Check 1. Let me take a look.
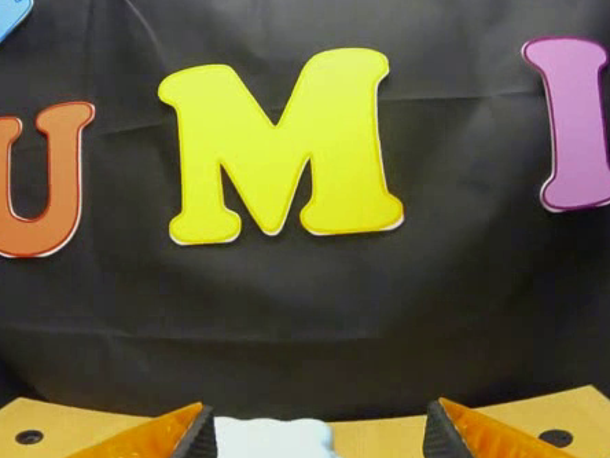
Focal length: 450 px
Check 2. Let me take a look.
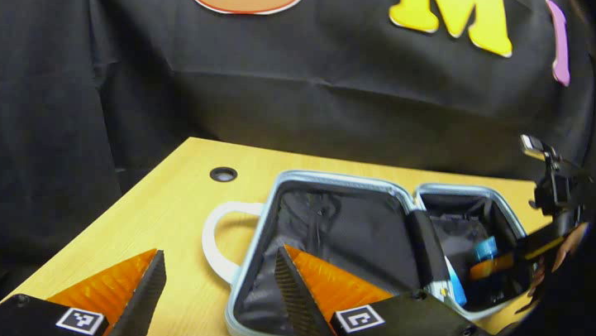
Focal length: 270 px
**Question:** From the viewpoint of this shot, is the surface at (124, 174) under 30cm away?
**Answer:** No

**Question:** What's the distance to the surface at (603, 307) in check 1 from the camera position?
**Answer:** 58.8cm

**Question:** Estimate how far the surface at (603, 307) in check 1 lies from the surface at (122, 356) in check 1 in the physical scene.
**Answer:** 80.4cm

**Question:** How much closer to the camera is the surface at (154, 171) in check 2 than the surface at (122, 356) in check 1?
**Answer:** 23.9cm

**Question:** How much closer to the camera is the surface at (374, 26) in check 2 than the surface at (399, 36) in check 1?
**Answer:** 12.4cm

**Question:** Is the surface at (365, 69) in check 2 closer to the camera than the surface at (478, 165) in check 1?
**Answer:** Yes

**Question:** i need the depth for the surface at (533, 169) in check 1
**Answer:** 55.3cm

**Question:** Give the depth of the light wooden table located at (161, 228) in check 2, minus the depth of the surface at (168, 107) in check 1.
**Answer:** -30.8cm

